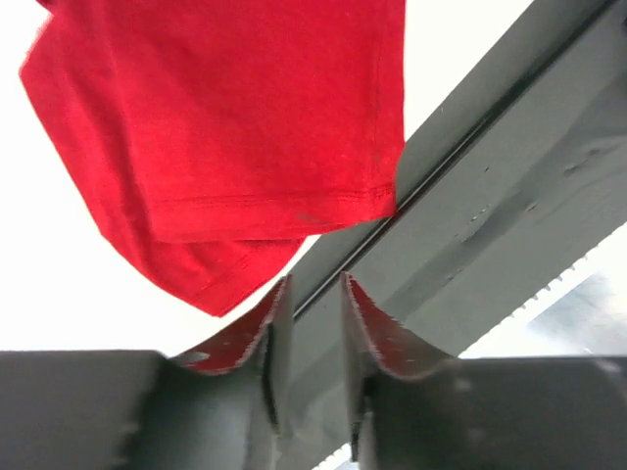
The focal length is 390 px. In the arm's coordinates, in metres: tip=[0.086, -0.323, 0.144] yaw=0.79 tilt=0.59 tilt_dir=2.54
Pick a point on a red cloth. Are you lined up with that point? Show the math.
Red cloth: pixel (222, 131)
Going straight down, the gripper lands at: (339, 210)
Error right in the image ~ -0.078 m
Error up in the image ~ 0.054 m
Image right, in the arm's axes = (cos(yaw), sin(yaw)) = (cos(0.79), sin(0.79)) = (0.704, 0.710)
Image up, in the arm's axes = (-sin(yaw), cos(yaw)) = (-0.710, 0.704)
Move = error right * image right + error up * image up = -0.078 * (0.704, 0.710) + 0.054 * (-0.710, 0.704) = (-0.093, -0.017) m
New position = tip + move = (0.086, -0.323) + (-0.093, -0.017) = (-0.007, -0.340) m
Length of the move = sqrt((-0.093)**2 + (-0.017)**2) = 0.095 m
Lined up (within 0.02 m)? 0.095 >= 0.02, so no
